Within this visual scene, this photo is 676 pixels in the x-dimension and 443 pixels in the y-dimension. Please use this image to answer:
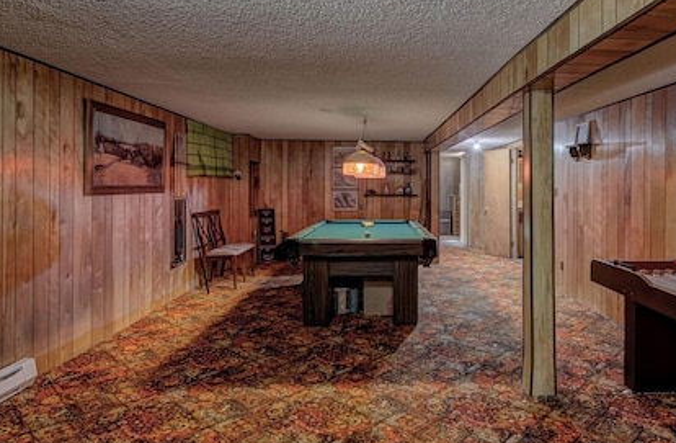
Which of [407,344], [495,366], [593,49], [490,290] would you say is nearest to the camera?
[593,49]

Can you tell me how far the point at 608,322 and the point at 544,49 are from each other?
307cm

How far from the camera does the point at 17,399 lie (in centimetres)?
298

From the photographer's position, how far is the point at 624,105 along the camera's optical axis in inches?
150

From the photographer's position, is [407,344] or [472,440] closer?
[472,440]

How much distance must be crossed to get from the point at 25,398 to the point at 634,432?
12.1 ft

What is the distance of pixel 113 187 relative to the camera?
4.12 meters

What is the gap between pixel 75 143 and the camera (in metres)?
3.68

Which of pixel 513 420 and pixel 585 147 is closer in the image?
pixel 513 420

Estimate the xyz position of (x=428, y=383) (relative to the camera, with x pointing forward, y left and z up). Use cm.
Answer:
(291, -64, -111)

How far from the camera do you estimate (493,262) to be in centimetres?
736

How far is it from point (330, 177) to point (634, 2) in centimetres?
656

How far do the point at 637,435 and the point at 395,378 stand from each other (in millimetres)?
1462

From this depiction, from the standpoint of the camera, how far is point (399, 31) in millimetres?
2380

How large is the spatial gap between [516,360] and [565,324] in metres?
1.20

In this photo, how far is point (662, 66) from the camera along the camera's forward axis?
8.73ft

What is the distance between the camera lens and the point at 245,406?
273 centimetres

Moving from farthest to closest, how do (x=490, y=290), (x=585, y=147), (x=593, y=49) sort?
(x=490, y=290)
(x=585, y=147)
(x=593, y=49)

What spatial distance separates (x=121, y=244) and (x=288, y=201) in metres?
3.85

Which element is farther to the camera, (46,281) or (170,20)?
(46,281)

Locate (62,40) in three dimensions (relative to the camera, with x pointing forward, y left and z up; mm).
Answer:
(2763, 1676, 1126)

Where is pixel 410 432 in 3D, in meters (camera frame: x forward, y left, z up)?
(2.34, -0.41, -1.15)

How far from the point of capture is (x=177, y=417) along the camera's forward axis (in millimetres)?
2626
